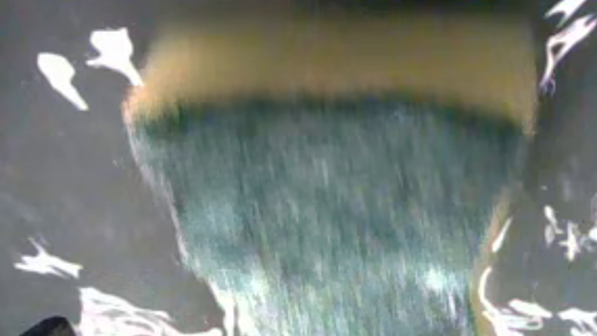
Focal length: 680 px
What's the distance to the green sponge at <337, 236> from the camera position (inches)? Digits only.
3.9
Distance of the surface at <84, 90> from the lens (inches)? Digits only.
4.6
How far does the camera sit from the surface at <126, 184> (inches)? Digits only.
5.0
Could you estimate how far the surface at <7, 238> is from the camera (inches)? Digits only.
5.5
Which of these is closer to the viewer: the surface at <579, 299> or the surface at <282, 109>?
surface at <282, 109>
If I'm looking through this camera, how far away is the surface at <218, 53> (inches)? Digits only.
4.0
So how far away from us is the surface at <234, 86> in this picture (inches)? Digits only.
3.8
